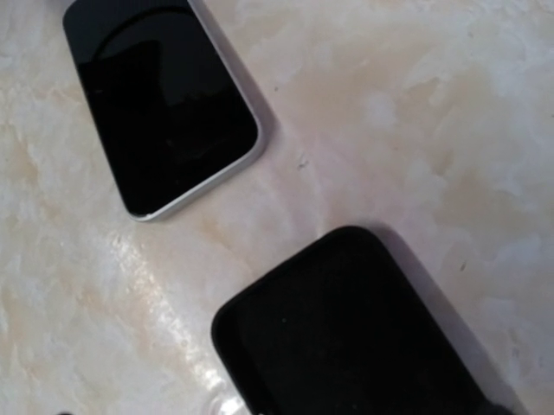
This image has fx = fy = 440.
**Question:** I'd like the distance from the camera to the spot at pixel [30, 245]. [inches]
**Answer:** 8.7 in

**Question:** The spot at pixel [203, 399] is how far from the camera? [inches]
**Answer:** 7.0 in

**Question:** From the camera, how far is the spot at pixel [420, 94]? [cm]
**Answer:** 16.7 cm

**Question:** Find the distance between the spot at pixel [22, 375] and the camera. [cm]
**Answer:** 21.0 cm

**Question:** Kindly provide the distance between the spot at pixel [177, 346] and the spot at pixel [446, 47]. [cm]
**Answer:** 16.9 cm

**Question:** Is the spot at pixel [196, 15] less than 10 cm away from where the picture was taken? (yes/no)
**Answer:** no

